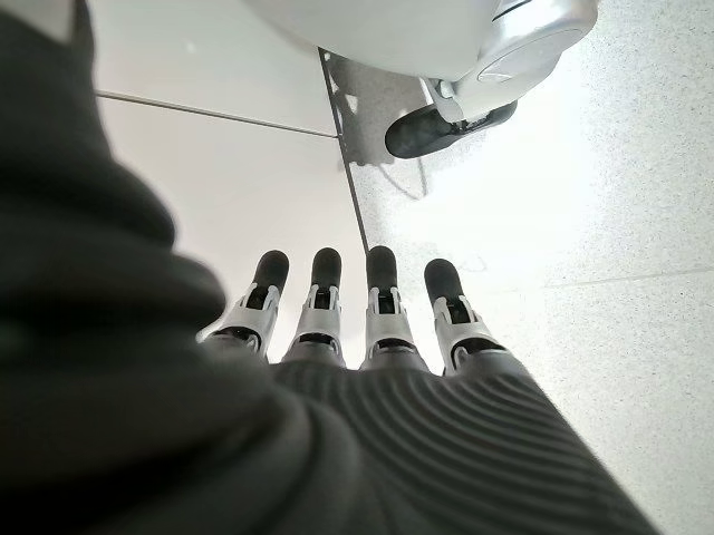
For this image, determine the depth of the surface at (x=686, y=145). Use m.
0.474 m or so.
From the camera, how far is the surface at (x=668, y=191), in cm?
49.2 cm, roughly.
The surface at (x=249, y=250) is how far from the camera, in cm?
29.6 cm or so.
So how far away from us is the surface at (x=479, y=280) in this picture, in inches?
24.5 in from the camera.
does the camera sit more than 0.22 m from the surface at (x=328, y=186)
yes
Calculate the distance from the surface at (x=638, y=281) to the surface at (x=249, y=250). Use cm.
Close to 57.4 cm.
